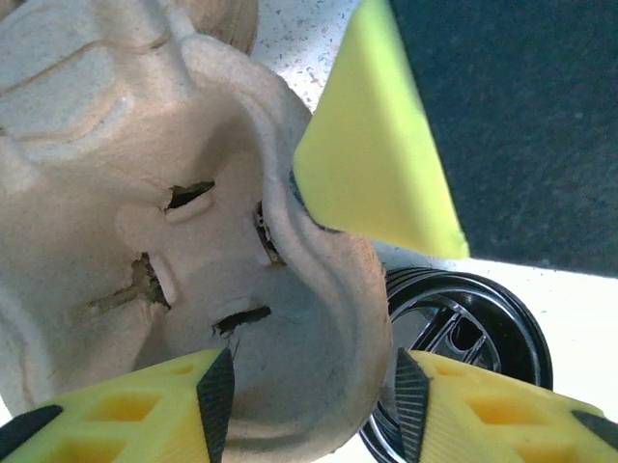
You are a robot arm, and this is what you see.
[request] In this image, is the spot at 303,229 over 3.8 cm away from the camera? Answer yes or no.
[reply] Yes.
[request] At what distance from the camera does the spot at 185,93 appear?
[reply] Approximately 8.6 cm.
[request] The spot at 509,362 from the spot at 185,93, distance?
[reply] Roughly 16.9 cm.
[request] Which is closer to where the photo was taken from, the spot at 509,362 or the spot at 153,149?
[reply] Should be the spot at 153,149.
[request] Find the distance between the spot at 248,334 and the camera.
[reply] Roughly 11.7 cm from the viewpoint.
[request] Determine the distance from the spot at 215,280 to the spot at 334,283.
[reply] About 5.8 cm apart.
[request] Which one is more distant from the lens: the spot at 334,283 or the spot at 215,280?
[reply] The spot at 215,280.
